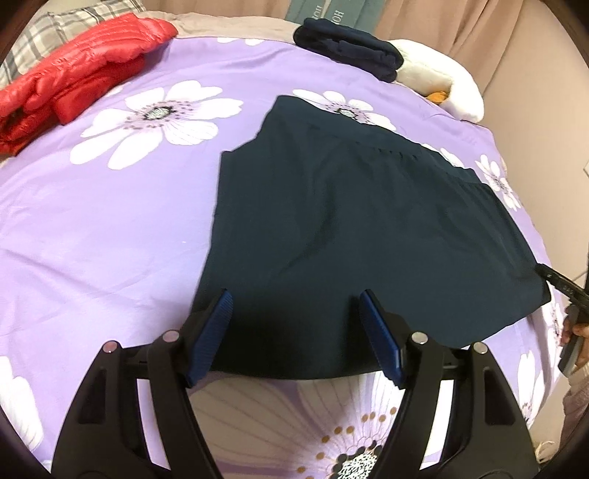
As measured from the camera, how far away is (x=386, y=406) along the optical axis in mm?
119

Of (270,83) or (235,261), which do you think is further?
(270,83)

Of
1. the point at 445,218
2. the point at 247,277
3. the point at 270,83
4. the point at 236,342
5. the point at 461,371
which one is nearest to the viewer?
the point at 461,371

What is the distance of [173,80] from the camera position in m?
0.327

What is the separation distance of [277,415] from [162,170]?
0.763 ft

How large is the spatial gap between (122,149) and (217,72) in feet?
1.022

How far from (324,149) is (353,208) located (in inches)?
3.29

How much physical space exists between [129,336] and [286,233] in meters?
0.133

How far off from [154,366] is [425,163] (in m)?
0.360

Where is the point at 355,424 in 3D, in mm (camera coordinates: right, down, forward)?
(40, 127, 108)

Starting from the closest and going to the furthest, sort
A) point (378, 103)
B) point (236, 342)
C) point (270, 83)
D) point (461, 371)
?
point (461, 371), point (236, 342), point (270, 83), point (378, 103)

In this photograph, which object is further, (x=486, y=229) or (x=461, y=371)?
(x=486, y=229)

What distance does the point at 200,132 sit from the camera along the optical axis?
248mm

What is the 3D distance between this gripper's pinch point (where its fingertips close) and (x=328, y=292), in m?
0.028

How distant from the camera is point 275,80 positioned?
0.421m

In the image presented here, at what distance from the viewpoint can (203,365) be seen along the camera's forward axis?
0.232 feet

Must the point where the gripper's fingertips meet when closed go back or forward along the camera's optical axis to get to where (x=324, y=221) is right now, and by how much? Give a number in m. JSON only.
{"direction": "forward", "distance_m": 0.044}

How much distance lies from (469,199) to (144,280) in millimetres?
410

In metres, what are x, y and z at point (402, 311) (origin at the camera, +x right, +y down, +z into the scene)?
(0.082, 0.058, 0.153)

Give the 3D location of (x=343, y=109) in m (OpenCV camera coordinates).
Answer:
(0.099, -0.251, 0.403)

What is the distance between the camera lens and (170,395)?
45mm

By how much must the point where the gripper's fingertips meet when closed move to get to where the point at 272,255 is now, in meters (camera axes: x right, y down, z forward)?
(-0.014, -0.021, 0.021)

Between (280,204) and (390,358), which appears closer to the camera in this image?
(390,358)

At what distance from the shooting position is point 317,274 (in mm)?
151

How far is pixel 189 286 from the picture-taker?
140 mm

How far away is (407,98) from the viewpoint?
525mm

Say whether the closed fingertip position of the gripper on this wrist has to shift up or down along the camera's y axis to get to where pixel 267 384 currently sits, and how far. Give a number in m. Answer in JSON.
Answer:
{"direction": "down", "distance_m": 0.056}
